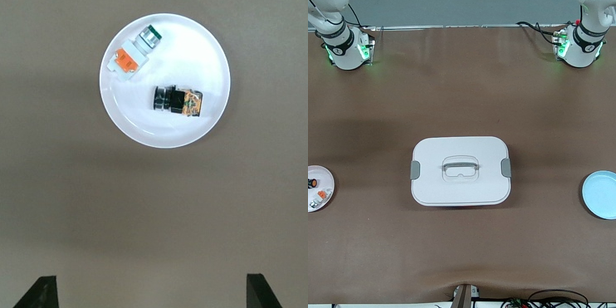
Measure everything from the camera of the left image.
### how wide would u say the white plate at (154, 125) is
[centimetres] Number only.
18.5

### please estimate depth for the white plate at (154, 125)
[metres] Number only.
0.481

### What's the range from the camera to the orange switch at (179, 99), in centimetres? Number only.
44.6

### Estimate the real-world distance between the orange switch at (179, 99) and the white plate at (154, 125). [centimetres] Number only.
6.0

